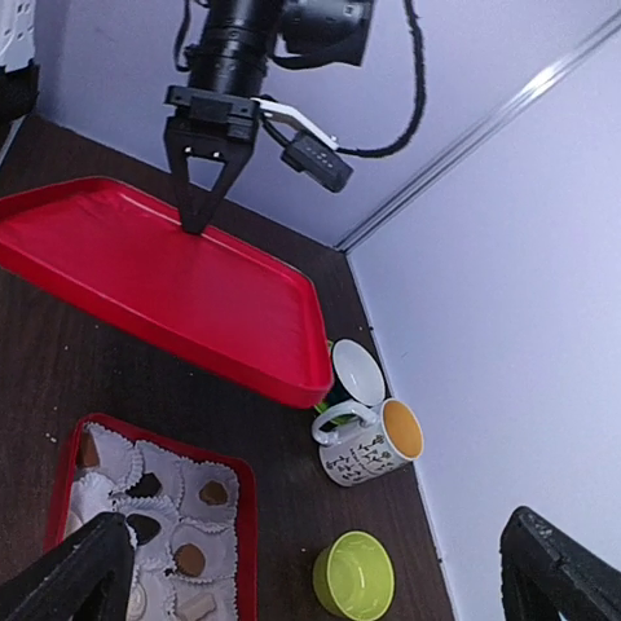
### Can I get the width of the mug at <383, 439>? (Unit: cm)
I'd say 13.9 centimetres.

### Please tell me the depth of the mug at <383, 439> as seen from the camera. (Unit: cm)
Estimated at 50.4 centimetres.

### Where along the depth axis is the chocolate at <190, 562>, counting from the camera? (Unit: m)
0.355 metres or so.

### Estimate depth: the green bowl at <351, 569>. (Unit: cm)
I'd say 48.0 centimetres.

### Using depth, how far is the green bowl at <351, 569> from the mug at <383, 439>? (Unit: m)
Roughly 0.176 metres in a straight line.

